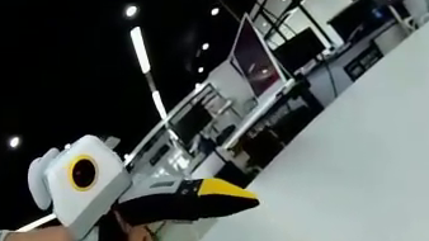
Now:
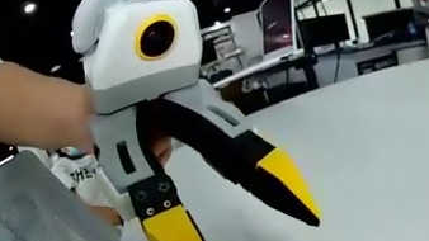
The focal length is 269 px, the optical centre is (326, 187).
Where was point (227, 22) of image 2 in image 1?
[206, 80]
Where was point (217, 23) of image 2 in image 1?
[197, 85]
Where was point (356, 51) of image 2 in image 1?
[337, 57]
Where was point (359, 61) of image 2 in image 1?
[345, 64]
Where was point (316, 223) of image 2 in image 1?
moved
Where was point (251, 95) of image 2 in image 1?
[260, 140]
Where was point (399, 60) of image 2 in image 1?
[380, 48]
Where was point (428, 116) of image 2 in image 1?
out of view
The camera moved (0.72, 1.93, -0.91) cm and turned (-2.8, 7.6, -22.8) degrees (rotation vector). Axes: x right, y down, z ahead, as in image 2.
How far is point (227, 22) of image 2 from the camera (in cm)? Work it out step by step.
Same point in image 1: (206, 80)
Lens distortion: too large to triangulate
Depth by eye ≈ 331.5 cm
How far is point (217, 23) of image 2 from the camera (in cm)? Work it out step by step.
Same point in image 1: (197, 85)
Lens distortion: too large to triangulate
Depth by eye ≈ 329.1 cm
